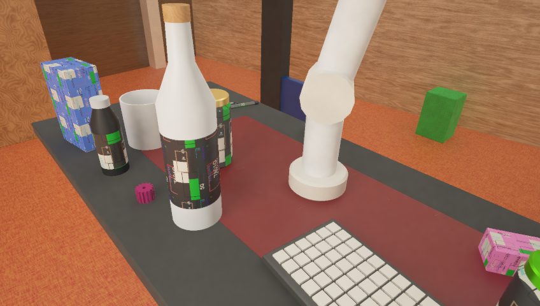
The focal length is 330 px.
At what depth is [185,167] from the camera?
17.04 inches

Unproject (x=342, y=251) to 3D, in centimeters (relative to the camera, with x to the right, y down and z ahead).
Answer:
(9.6, 13.0, 43.8)

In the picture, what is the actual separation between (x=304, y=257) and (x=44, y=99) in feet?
7.378

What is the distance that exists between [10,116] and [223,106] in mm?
2045

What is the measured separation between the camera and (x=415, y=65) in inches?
98.71

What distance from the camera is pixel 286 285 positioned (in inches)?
15.82

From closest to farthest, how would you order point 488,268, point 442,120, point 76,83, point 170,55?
point 170,55
point 488,268
point 76,83
point 442,120

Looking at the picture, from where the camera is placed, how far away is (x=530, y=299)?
12.37 inches

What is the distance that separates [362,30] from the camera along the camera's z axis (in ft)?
1.422

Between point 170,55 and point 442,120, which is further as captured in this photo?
point 442,120

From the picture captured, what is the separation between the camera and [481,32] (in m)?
2.173

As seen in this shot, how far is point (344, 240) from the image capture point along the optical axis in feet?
1.498

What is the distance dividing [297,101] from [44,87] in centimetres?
158.4

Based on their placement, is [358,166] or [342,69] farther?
[358,166]

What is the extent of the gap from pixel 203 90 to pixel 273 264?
235 mm

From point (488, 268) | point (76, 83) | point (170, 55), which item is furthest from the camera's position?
point (76, 83)

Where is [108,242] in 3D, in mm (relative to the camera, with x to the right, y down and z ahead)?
(-670, 371, 1376)

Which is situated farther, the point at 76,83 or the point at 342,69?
the point at 76,83

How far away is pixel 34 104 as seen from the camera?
2049 millimetres

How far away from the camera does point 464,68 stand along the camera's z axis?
91.06 inches

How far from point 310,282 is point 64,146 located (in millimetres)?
586

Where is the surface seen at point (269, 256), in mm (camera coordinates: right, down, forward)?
(-1, 135, 431)

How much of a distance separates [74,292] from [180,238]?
0.966 m
